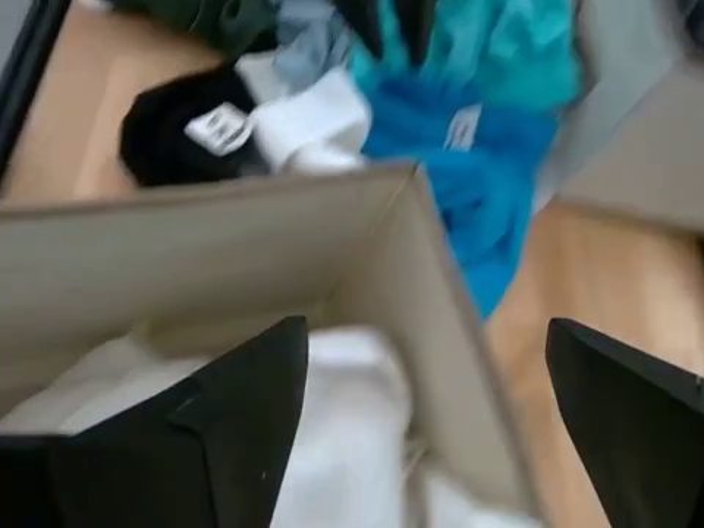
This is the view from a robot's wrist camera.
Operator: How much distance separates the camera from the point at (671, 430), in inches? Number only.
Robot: 2.6
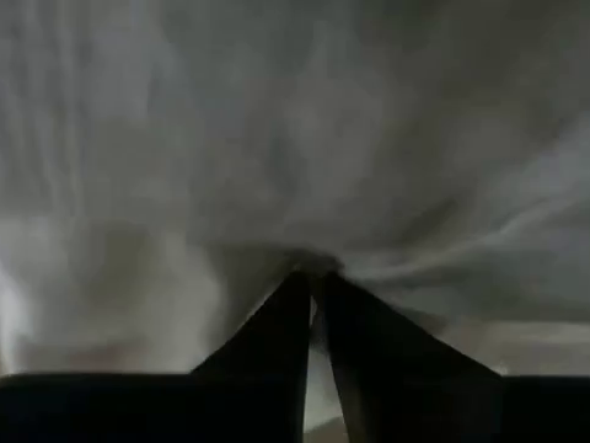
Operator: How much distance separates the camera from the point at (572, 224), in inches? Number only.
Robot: 3.5
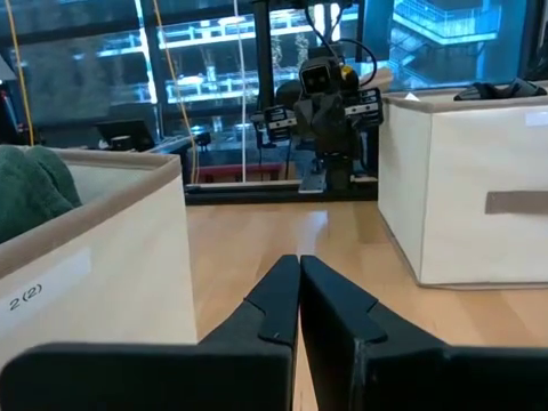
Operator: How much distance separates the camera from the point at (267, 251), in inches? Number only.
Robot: 21.0
